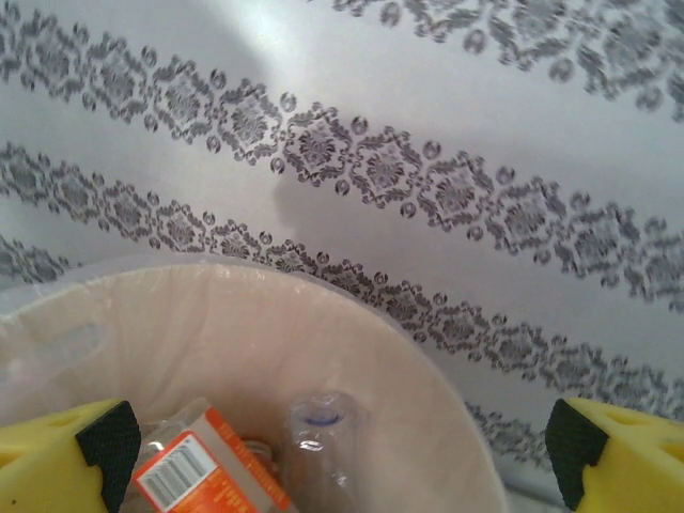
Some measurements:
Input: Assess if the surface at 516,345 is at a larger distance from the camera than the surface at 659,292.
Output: yep
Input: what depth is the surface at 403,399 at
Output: ~0.259 m
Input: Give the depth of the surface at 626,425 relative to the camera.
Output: ~0.076 m
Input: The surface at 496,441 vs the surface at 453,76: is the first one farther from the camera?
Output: yep
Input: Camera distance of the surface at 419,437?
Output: ~0.250 m
